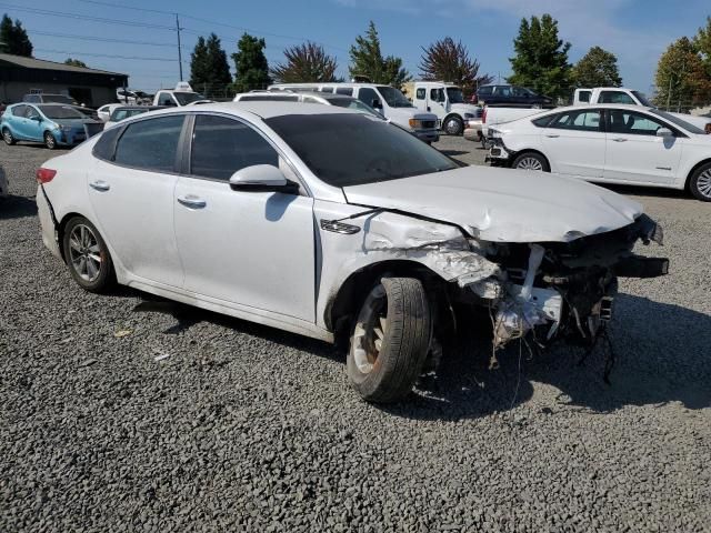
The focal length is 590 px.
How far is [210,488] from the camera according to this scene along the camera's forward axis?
8.72 ft

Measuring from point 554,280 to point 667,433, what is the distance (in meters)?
1.02

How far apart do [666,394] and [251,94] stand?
552 inches

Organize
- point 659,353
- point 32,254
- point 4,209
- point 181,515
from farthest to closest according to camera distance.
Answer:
point 4,209
point 32,254
point 659,353
point 181,515

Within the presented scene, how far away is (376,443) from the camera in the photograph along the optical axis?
3.01 m

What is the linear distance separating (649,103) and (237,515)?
21.2m

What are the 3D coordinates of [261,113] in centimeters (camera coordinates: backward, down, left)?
(-407, -105, 65)

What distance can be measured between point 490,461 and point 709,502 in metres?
0.94

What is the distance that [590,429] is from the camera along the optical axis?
315cm

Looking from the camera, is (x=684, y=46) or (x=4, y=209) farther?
(x=684, y=46)

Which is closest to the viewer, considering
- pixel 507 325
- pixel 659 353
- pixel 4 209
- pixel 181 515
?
pixel 181 515

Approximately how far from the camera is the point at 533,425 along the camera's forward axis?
10.4 feet

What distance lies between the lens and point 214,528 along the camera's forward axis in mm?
2424

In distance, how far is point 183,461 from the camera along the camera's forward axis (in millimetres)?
2842

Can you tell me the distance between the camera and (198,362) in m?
3.85

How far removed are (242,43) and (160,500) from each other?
4933 cm

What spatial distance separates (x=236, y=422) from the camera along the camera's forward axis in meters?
3.17

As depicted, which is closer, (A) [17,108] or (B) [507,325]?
(B) [507,325]

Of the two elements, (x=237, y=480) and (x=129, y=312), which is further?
(x=129, y=312)

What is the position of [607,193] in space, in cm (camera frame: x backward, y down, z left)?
(-380, -47, -162)

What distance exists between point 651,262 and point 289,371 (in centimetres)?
223

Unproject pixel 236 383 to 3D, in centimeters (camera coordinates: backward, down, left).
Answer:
(-358, 71, 72)

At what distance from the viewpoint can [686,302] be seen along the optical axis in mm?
4992
